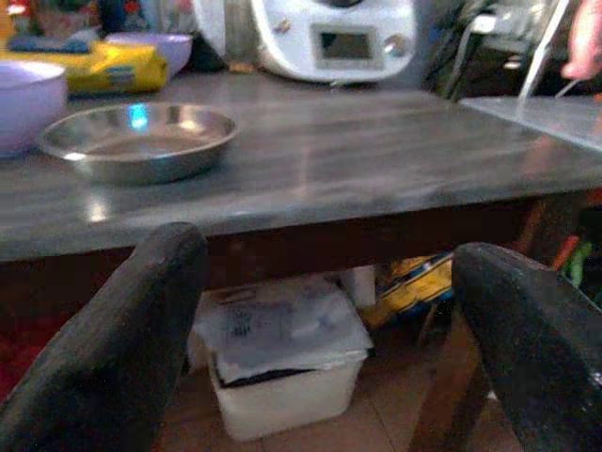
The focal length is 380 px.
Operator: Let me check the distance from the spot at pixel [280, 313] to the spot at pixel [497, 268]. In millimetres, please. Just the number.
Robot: 762
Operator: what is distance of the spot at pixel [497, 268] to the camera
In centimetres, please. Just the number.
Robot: 8.4
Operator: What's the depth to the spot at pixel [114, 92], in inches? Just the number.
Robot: 20.6
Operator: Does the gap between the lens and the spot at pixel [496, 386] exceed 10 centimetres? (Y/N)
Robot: N
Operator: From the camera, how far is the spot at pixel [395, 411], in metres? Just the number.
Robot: 0.927
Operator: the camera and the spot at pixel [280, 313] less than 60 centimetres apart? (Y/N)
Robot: N
